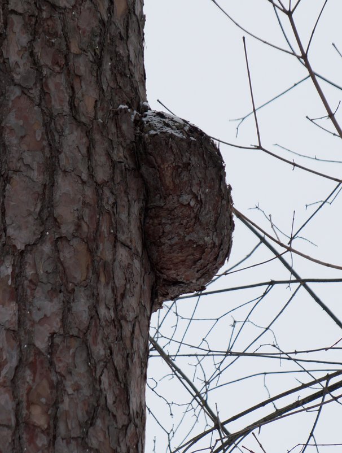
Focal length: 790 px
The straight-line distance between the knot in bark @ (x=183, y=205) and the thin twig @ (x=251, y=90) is 283 millimetres.
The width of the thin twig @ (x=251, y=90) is 4 millimetres.
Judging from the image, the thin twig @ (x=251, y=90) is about 179 millimetres long.
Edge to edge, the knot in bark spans 117 millimetres.
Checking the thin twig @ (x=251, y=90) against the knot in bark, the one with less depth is the knot in bark.
